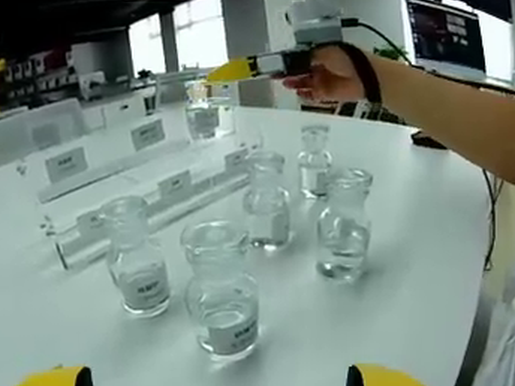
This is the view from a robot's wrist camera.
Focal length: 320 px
What is the depth value of the bottle at x=136, y=262? Report lengths in meters.
0.227
Ignore everything else; how wide is the bottle at x=136, y=262? Report lengths in meters.
0.042
